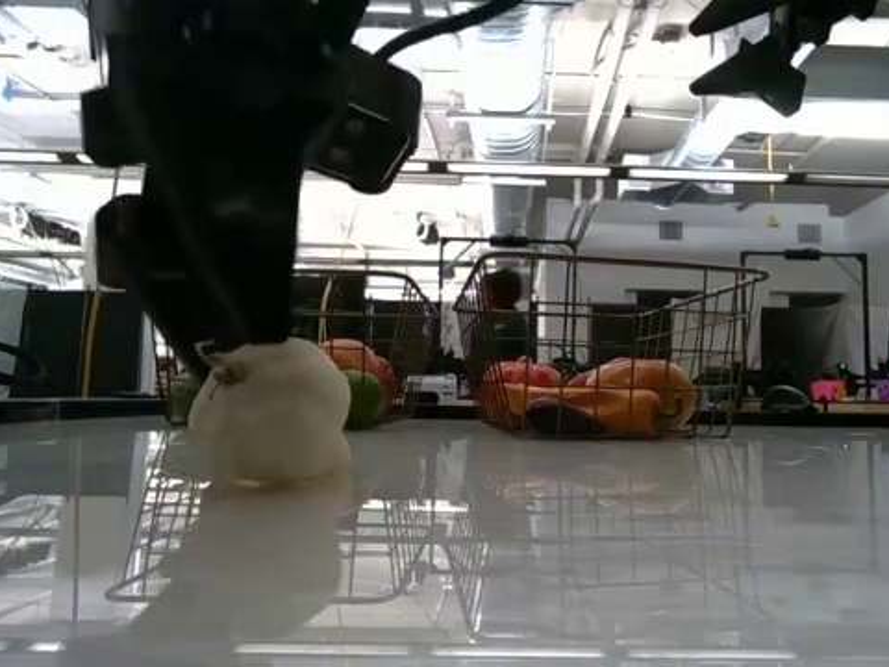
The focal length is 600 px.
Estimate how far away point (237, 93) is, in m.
0.167
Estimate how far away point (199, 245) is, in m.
0.166
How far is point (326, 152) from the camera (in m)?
0.253
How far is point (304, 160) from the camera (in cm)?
17.9
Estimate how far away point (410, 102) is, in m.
0.245
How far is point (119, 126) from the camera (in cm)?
20.6
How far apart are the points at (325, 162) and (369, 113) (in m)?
0.038
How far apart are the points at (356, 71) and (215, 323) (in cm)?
11.0
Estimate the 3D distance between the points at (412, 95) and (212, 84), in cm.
9.9
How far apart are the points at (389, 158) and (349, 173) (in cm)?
2.2
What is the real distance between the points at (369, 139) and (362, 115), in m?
0.013
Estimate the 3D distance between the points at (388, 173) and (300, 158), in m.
0.088
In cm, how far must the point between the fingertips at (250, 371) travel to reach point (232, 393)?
2.8
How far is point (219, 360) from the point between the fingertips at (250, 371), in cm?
3.1
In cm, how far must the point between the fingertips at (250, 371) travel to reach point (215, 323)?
4.2
